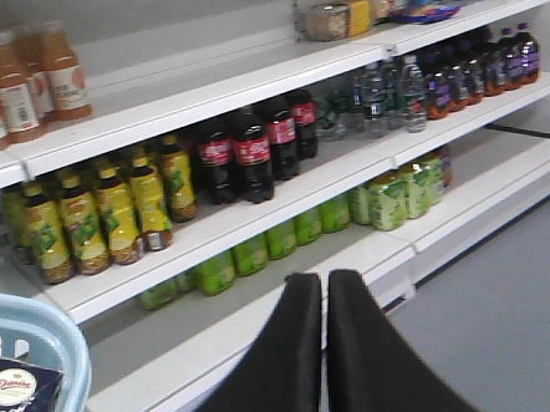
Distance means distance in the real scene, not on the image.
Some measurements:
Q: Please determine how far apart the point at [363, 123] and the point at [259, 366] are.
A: ~5.8 feet
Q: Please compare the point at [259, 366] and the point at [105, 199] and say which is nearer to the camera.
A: The point at [259, 366]
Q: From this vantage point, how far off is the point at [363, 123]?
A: ~5.9 feet
